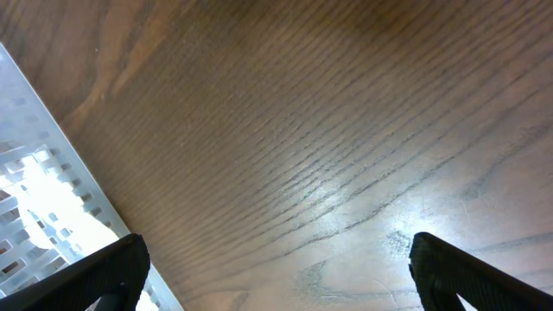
The off-center distance of the white basket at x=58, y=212 from the gripper centerline is 155 millimetres to the left.
For the fingertips to be even with the white basket, the arm must advance 90 millimetres.
